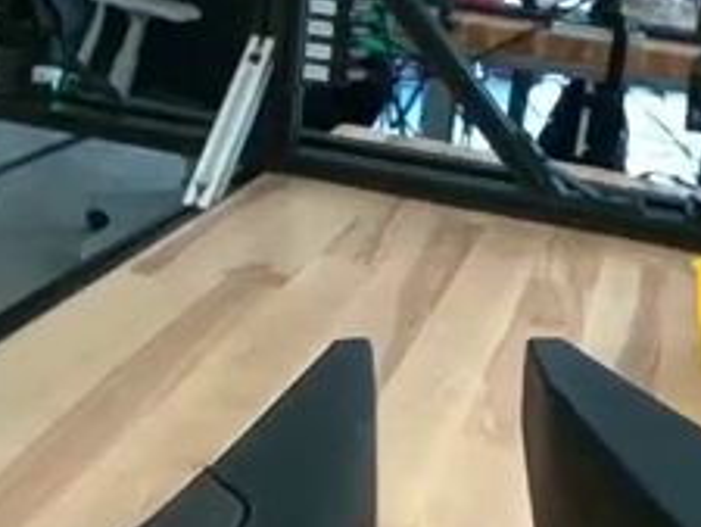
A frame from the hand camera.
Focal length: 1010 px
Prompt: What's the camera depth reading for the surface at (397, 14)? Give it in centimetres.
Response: 75 centimeters.

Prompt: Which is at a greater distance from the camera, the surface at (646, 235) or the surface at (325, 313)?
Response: The surface at (646, 235).

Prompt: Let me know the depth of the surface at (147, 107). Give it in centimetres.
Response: 90 centimeters.

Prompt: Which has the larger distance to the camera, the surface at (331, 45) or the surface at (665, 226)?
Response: The surface at (331, 45).

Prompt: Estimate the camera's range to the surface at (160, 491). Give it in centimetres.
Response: 41 centimeters.

